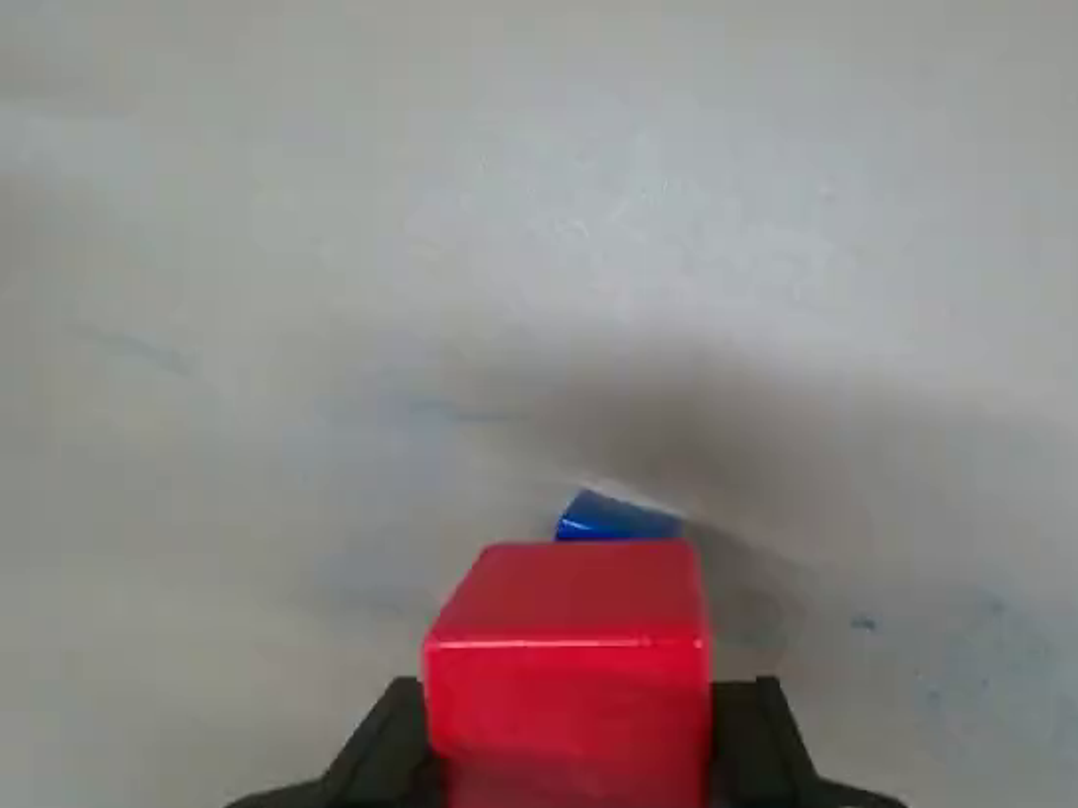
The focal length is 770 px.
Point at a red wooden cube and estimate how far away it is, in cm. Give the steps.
Location: (569, 694)
Edge pixels: (429, 708), (709, 708)
Size in pixels = 709 - 429 = 280 px
Physical size ≈ 4.3 cm
Depth = focal length × physical size / size in pixels = 770 × 4.3 / 280 = 11.8 cm
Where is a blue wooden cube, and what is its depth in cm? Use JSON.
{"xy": [607, 516], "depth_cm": 21.3}
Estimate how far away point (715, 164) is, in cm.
21.3
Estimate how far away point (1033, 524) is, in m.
0.224
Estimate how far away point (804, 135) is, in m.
0.210
